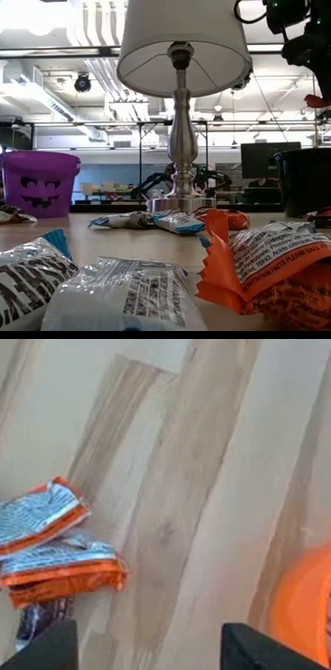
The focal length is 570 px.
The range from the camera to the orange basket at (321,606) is twenty-four centimetres.
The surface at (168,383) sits thirty-six centimetres from the camera.
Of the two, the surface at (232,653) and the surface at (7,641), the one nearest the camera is the surface at (232,653).
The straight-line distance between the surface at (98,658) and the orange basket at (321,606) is fifteen centimetres.
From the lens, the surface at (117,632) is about thirty-three centimetres away.
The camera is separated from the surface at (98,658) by thirty-three centimetres.
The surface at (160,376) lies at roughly thirty-six centimetres from the camera.
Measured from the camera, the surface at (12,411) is thirty-four centimetres away.
